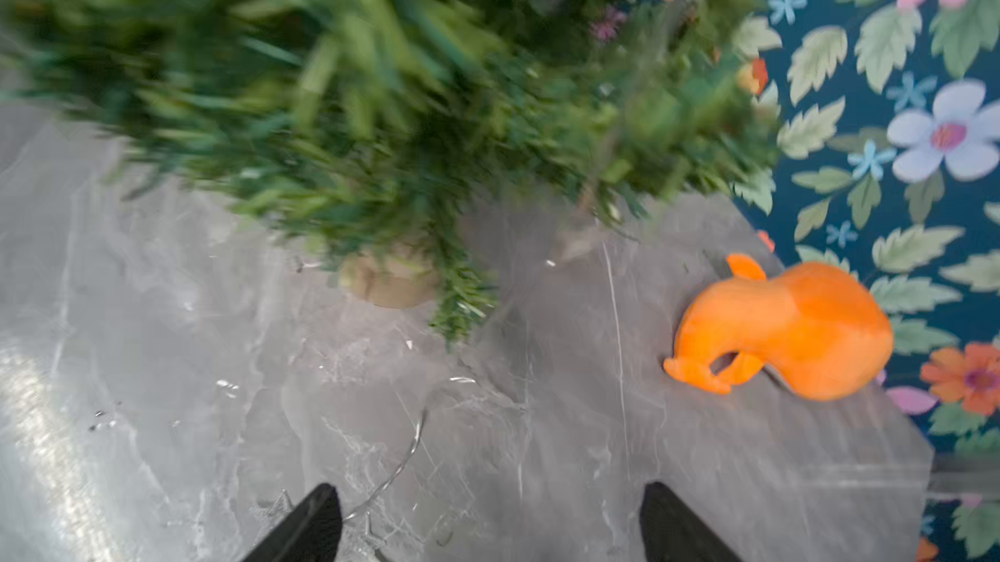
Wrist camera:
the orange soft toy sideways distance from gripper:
right: 0.283 m
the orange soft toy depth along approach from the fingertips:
0.225 m
